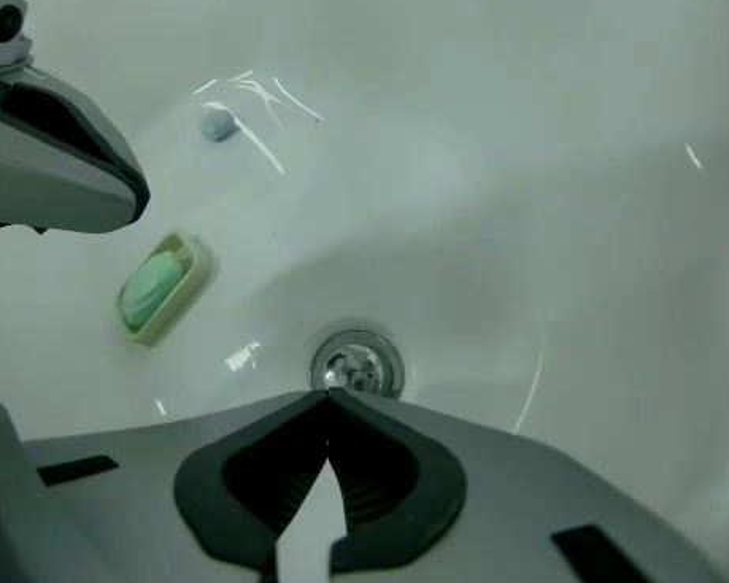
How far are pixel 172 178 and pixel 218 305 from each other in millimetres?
228

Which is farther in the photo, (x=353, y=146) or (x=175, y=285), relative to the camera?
(x=353, y=146)

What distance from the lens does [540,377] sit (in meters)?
0.151

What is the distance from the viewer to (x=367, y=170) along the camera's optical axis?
21.9 cm

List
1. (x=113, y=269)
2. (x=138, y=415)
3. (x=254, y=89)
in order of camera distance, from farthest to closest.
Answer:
1. (x=254, y=89)
2. (x=113, y=269)
3. (x=138, y=415)

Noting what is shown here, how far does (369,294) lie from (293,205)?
0.393ft

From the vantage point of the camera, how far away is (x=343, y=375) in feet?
0.559

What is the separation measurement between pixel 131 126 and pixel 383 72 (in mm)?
507

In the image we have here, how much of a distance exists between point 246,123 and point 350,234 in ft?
0.811

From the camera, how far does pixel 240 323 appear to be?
18.8cm

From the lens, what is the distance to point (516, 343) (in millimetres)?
157

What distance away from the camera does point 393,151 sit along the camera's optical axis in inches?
8.46

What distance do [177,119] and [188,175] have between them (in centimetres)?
18.2

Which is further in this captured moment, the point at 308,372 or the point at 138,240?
the point at 138,240

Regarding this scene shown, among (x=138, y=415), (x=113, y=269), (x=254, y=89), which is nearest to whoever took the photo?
(x=138, y=415)

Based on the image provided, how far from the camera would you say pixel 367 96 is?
0.729 ft

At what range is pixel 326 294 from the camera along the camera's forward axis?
19.2cm

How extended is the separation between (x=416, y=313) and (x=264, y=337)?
0.399ft

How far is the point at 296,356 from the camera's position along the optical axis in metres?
0.177

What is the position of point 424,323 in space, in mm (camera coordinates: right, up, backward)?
(44, -23, -176)

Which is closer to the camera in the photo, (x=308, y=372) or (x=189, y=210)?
(x=308, y=372)

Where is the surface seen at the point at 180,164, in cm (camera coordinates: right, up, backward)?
(-26.6, 18.4, -25.9)

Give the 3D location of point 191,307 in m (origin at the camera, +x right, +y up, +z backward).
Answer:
(-0.163, -0.018, -0.193)
